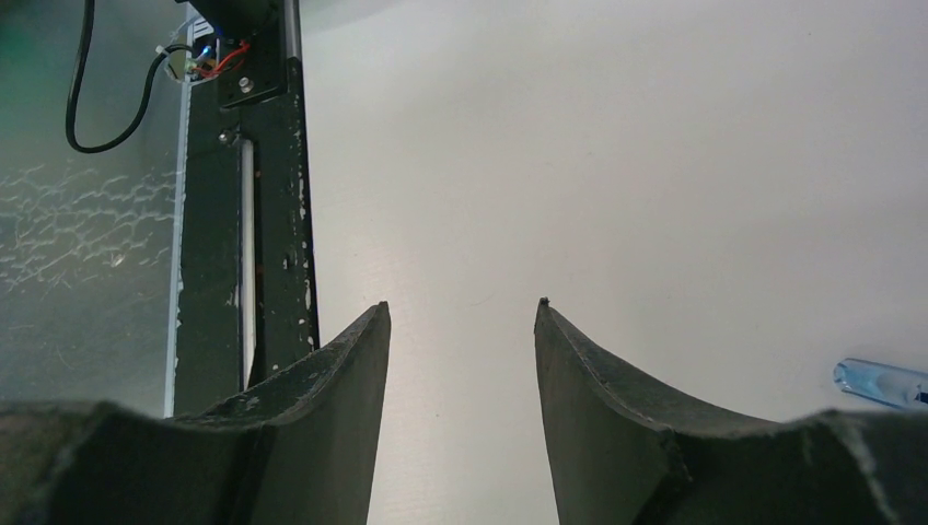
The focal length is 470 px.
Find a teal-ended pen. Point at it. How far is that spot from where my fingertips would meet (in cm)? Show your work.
Where the fingertips would meet: at (462, 316), depth ≈ 14.9 cm
Teal-ended pen: at (891, 385), depth ≈ 25.7 cm
Ahead = object depth − fingertip depth = 25.7 − 14.9 = 10.8 cm
Right of the fingertips ≈ 23.4 cm
Down from the fingertips ≈ 5.1 cm
Total distance = √(ahead² + right² + down²) = √(10.8² + 23.4² + 5.1²) = 26.3 cm
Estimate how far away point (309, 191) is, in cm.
40.9
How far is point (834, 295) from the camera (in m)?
0.285
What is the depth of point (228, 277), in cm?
39.0
